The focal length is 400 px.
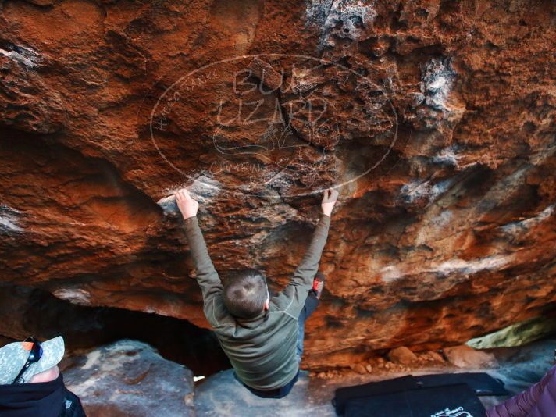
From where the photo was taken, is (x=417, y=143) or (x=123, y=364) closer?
(x=417, y=143)

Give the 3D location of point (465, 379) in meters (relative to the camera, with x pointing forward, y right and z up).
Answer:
(3.42, 1.60, -1.46)

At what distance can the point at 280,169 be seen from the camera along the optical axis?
217cm

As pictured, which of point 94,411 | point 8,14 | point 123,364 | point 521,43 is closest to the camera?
point 8,14

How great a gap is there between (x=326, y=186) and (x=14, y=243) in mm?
1757

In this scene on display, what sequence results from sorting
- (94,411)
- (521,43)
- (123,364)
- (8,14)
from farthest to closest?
1. (123,364)
2. (94,411)
3. (521,43)
4. (8,14)

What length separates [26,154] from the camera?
195cm

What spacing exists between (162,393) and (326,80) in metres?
2.53

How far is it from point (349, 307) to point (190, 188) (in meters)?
1.79

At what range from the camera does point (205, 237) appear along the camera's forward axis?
2.38 m

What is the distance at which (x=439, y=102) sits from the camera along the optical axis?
6.62 ft

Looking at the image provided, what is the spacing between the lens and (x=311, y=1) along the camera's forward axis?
1634mm

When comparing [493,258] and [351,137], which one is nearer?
[351,137]

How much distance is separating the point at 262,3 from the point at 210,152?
737 millimetres

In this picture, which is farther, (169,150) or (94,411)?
(94,411)

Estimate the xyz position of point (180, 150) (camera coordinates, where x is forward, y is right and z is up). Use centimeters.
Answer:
(201, -49, 29)

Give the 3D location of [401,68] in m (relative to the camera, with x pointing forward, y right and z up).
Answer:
(1.90, 0.59, 0.67)

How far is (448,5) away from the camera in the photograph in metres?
1.76

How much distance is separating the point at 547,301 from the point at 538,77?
2.84 m

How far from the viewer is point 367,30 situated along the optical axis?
174 centimetres

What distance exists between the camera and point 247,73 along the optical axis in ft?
5.92

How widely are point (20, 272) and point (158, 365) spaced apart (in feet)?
4.52

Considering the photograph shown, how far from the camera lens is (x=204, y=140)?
1.97 m
